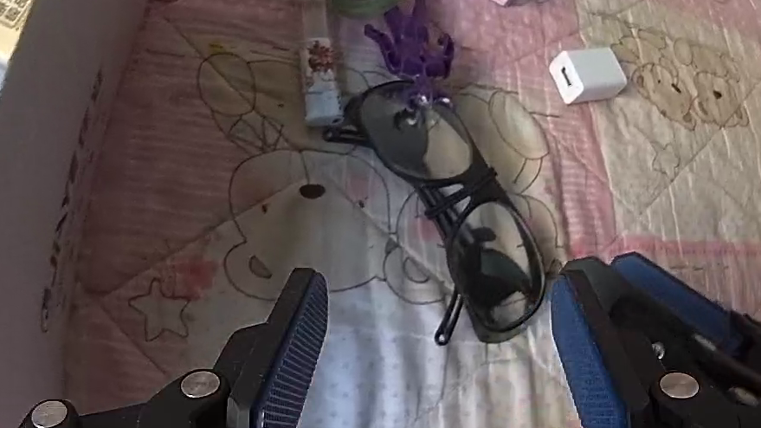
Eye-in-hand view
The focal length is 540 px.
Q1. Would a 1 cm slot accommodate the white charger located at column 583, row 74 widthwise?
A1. no

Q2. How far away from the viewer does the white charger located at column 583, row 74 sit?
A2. I'd say 31.9 cm.

